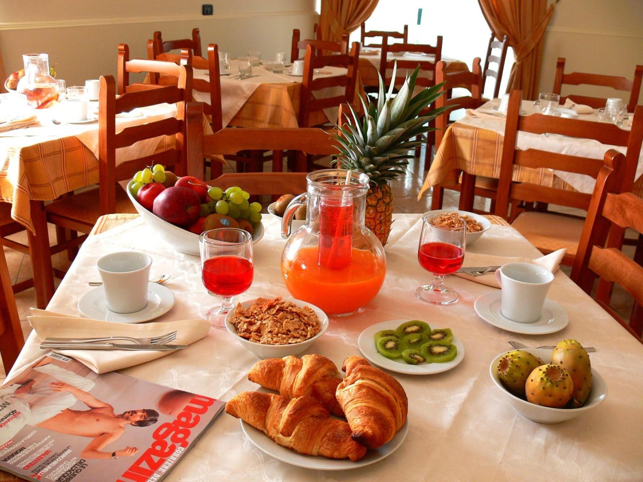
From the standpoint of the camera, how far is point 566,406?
73cm

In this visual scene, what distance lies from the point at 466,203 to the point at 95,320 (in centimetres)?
203

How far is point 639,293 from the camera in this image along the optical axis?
1223mm

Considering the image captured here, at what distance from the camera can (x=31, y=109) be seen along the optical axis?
2504 millimetres

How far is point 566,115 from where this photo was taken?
2891 millimetres

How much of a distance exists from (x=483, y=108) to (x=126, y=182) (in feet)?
5.71

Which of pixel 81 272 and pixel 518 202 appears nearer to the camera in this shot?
pixel 81 272

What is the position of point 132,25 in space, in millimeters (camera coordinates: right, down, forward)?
(-1441, -1647, 4438)

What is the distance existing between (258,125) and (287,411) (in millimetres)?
2922

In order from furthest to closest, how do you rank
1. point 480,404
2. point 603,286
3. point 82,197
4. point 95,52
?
point 95,52 > point 82,197 > point 603,286 > point 480,404

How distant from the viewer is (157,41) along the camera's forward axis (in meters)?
3.97

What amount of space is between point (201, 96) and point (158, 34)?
0.97m

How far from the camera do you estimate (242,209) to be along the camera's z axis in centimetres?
123

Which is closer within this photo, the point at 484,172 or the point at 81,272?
the point at 81,272

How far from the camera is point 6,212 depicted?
223 cm

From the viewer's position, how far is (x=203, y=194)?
1255mm

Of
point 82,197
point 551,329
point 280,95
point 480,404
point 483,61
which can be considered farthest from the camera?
point 483,61

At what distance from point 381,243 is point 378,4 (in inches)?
253

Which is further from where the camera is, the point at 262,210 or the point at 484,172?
the point at 262,210

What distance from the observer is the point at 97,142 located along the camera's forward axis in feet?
7.17

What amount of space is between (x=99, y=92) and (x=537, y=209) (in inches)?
90.3

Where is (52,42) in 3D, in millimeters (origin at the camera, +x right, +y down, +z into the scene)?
(-1787, -1323, 3869)

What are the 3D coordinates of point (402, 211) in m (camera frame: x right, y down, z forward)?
(0.51, -0.18, 3.68)
